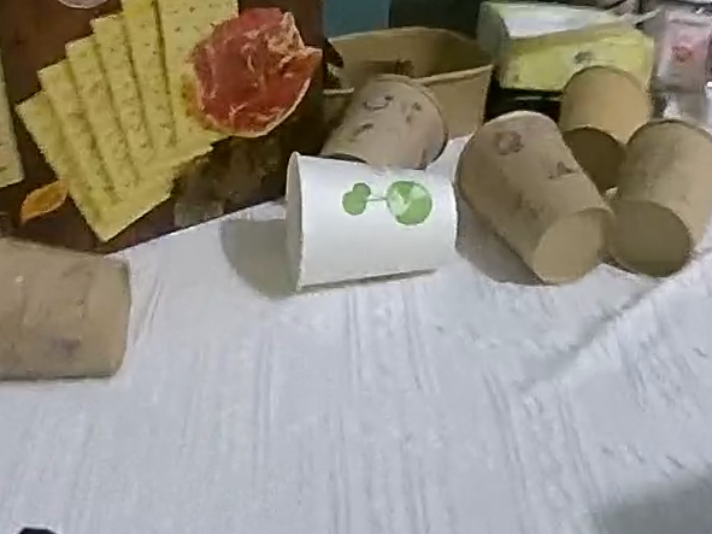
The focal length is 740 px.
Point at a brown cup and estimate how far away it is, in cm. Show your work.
Position in the image: (523, 180)
Edge pixels: (479, 132), (600, 256)
Apparent size = √((600 - 479)² + (256 - 132)²) = 173 px
Physical size ≈ 9.9 cm
Depth = focal length · physical size / apparent size = 740 · 9.9 / 173 = 42.3 cm
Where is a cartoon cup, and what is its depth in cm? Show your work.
Position in the image: (356, 223)
Edge pixels: (287, 221), (457, 221)
Apparent size = 457 - 287 = 170 px
Physical size ≈ 8.6 cm
Depth = focal length · physical size / apparent size = 740 · 8.6 / 170 = 37.4 cm
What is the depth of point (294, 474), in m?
0.30
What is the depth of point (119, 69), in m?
0.37
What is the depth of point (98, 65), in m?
0.36
